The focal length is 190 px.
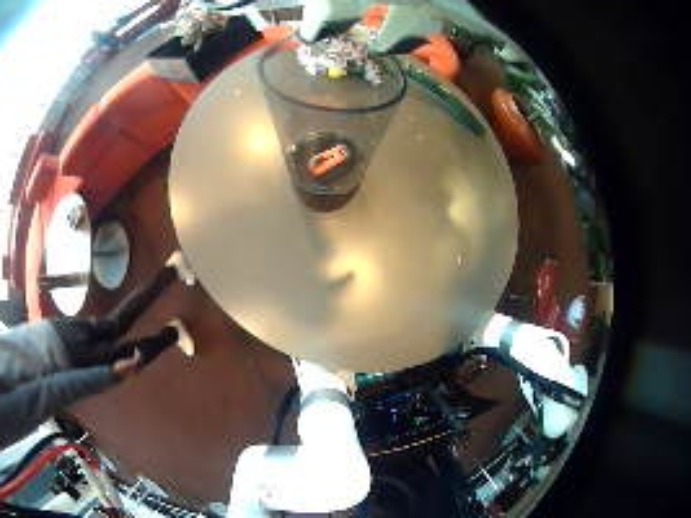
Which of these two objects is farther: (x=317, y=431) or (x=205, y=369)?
(x=205, y=369)

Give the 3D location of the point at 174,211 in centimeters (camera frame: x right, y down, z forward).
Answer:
(-35.3, -12.1, 30.5)

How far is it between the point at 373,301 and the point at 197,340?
1297 millimetres

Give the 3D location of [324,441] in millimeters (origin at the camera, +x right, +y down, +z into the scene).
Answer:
(-4, 237, 193)

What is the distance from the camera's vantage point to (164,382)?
885 mm

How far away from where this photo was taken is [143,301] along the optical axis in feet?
2.07

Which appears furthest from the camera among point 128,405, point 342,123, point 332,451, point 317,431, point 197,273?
point 128,405

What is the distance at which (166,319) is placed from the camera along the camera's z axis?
93.9cm

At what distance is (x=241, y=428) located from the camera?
3.300ft

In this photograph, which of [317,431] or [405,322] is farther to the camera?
[405,322]

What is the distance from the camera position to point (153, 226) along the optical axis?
3.107ft

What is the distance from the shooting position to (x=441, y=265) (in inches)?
15.98

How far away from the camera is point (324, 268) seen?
0.36 meters

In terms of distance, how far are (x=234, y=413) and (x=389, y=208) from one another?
1.63 m

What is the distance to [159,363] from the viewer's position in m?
0.89

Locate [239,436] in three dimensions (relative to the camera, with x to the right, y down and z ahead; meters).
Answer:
(-0.709, 1.438, 0.994)

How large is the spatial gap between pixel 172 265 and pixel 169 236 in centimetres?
30.8

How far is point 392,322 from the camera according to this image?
38.4 centimetres

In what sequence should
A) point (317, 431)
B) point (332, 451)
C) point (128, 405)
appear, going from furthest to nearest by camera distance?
point (128, 405) > point (317, 431) > point (332, 451)

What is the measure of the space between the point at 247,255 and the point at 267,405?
4.306ft

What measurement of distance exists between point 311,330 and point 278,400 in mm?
1165

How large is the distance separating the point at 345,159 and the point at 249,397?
151.1cm
